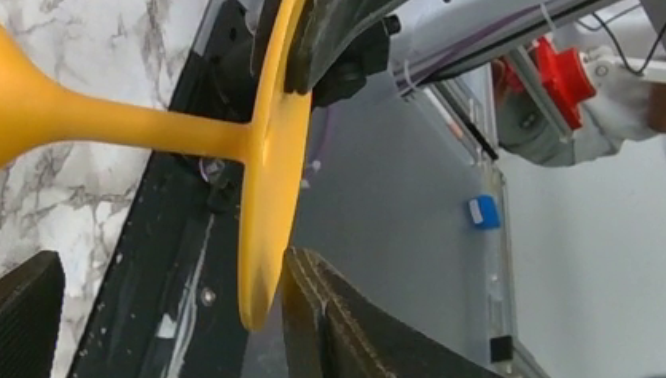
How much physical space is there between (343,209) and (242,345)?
0.709ft

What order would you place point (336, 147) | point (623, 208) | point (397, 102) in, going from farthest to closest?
point (623, 208) > point (397, 102) > point (336, 147)

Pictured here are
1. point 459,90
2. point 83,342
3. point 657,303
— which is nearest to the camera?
point 83,342

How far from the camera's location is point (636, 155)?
259.6 centimetres

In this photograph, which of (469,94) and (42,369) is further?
(469,94)

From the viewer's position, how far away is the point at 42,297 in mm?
118

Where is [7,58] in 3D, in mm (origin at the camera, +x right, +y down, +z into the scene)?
(-70, -28, 138)

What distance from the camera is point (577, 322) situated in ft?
8.007

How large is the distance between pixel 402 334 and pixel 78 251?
328mm

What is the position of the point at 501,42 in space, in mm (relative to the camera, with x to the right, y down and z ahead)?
(184, -166, 822)

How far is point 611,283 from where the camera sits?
244.4 centimetres

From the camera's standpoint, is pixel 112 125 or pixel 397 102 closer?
pixel 112 125

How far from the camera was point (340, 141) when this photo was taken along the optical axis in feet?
2.314

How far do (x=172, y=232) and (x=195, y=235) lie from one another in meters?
0.021

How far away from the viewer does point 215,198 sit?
49.9 centimetres

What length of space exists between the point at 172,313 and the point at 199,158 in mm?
120

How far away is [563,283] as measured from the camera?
2.517 meters

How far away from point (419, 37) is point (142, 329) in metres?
0.268

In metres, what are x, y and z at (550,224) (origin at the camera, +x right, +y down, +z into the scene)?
(0.750, 0.123, 2.627)

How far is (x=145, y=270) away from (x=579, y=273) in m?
2.286

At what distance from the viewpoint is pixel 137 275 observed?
421mm

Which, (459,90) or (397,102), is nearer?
(397,102)

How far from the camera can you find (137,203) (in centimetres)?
44.2
